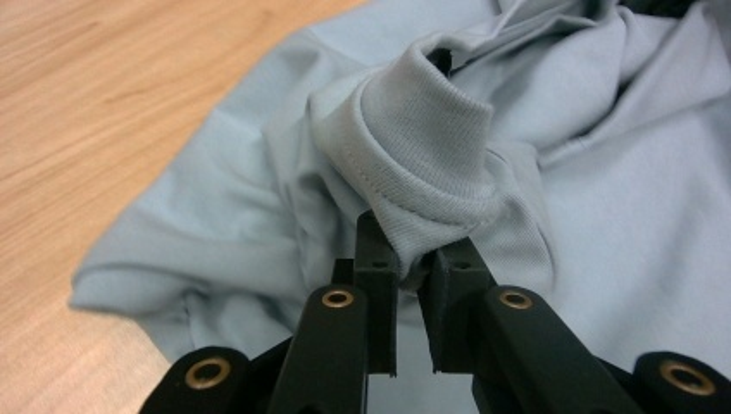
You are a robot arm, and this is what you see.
[request] Distance of the point at (102,190) from the lens? Answer in meters.
[reply] approximately 0.157 metres
[request] Compute the depth of the point at (464,81) in camera coordinates. Answer in meters.
[reply] approximately 0.168 metres
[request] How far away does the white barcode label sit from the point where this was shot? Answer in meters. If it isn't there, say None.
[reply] None
[request] Find the ribbed cuff. Give the pixel, then the depth in meters. If it isn't there, say None.
[reply] (431,156), 0.084 metres
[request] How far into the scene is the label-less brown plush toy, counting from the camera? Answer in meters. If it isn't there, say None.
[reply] None
